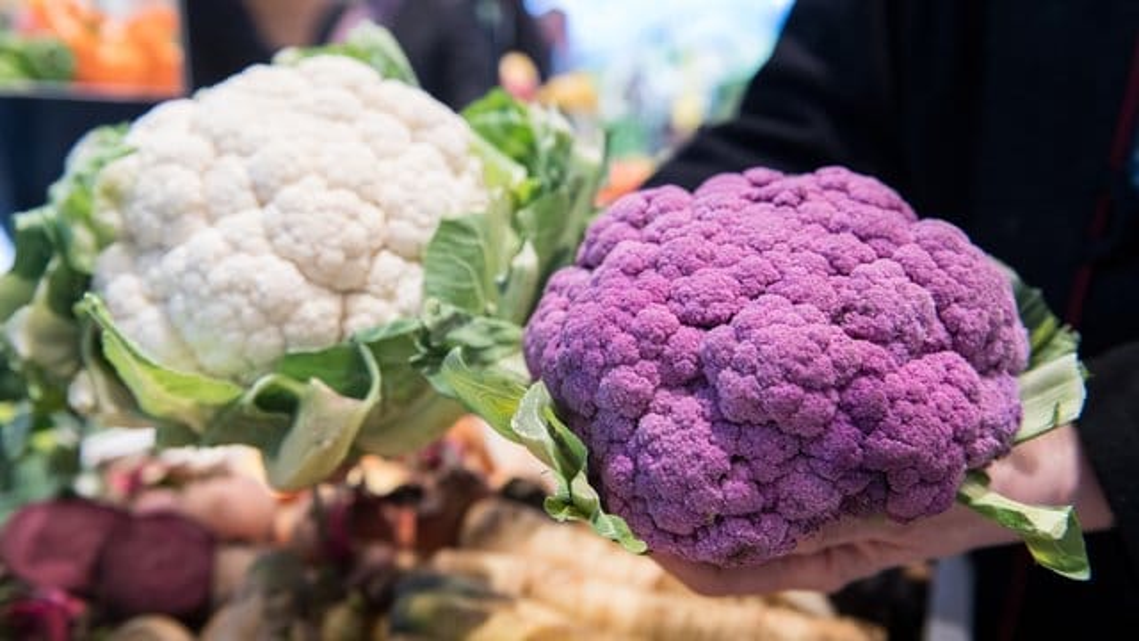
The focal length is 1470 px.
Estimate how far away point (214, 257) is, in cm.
59.0
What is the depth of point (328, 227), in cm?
59.1
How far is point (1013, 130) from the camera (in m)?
0.736
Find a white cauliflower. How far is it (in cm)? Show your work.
Position in the image: (280, 212)
Opposite edges: (102, 294), (468, 127)
Size in the image = √((468 − 102)² + (294 − 127)²) = 402 px
Actual size ≈ 16.5 cm
Depth = focal length × actual size / size in the image = 1470 × 16.5 / 402 = 60.3 cm
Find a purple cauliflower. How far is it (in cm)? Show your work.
Position in the image: (778, 360)
Opposite edges: (529, 364), (1024, 357)
Size in the image = √((1024 − 529)² + (364 − 357)²) = 495 px
Actual size ≈ 16.6 cm
Depth = focal length × actual size / size in the image = 1470 × 16.6 / 495 = 49.3 cm
